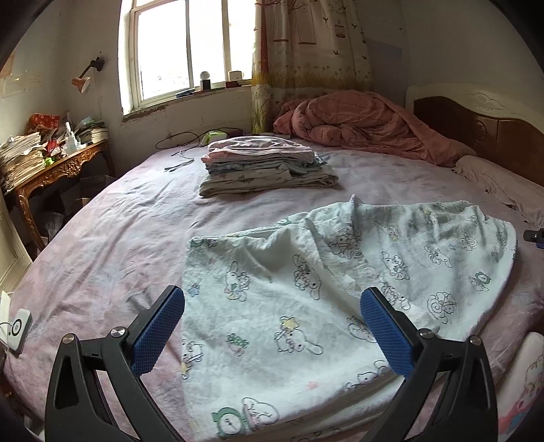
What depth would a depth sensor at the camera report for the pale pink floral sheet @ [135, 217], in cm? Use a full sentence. From the viewpoint of this photo, the pale pink floral sheet @ [135, 217] is 43.3 centimetres away.
